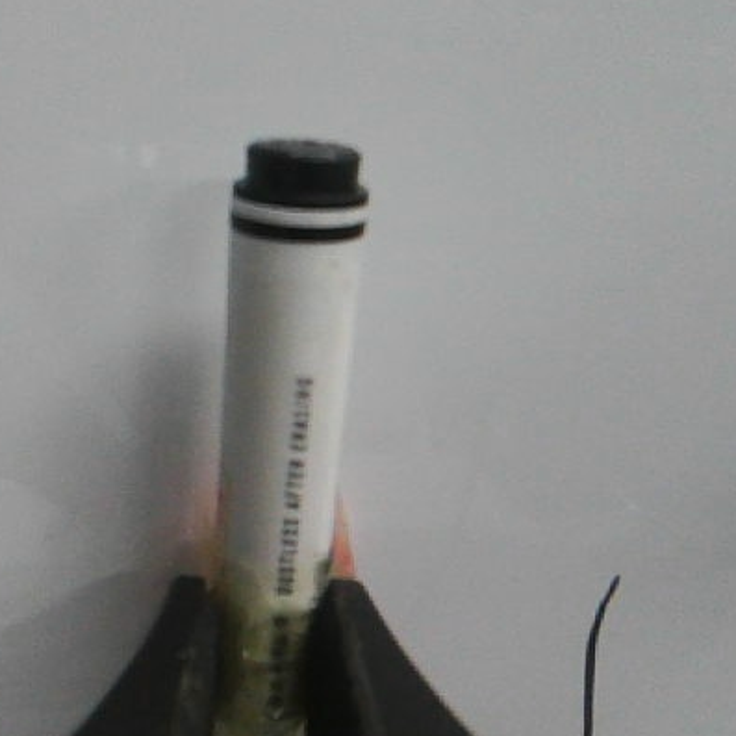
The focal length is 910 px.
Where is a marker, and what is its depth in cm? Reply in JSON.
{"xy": [299, 201], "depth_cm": 9.1}
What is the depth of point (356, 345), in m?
0.130
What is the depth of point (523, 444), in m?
0.149
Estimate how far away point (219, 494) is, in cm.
10.9
